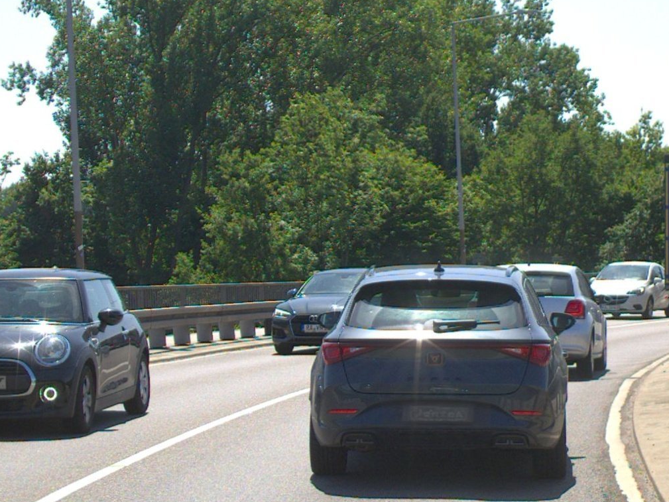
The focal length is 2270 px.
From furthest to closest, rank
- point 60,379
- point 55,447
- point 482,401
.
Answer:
point 60,379
point 55,447
point 482,401

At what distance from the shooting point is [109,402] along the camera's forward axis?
1972cm

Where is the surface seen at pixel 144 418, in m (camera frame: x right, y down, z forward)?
(-1.80, 1.57, 21.44)

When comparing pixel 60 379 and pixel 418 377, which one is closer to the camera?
pixel 418 377

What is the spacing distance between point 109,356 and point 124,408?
2.44 feet

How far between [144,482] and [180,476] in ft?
1.68

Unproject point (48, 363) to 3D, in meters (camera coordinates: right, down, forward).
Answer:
(-2.46, 0.96, 19.52)

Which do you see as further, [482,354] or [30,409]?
[30,409]

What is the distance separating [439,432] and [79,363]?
6037 millimetres

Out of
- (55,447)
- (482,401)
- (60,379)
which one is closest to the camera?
(482,401)

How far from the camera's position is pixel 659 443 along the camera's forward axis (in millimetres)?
17591

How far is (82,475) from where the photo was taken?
1569 cm

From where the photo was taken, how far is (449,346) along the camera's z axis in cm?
1417

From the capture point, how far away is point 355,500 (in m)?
14.1

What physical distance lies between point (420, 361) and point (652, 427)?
548cm

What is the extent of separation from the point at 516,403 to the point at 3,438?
621 centimetres

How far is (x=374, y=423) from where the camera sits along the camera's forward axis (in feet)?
46.7

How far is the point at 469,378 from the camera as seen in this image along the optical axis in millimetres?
14184

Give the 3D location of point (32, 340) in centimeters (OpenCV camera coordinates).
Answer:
(-264, 78, 1980)

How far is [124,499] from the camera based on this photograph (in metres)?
14.2

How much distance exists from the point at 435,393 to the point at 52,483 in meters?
2.78

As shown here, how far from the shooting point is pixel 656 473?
15245 millimetres
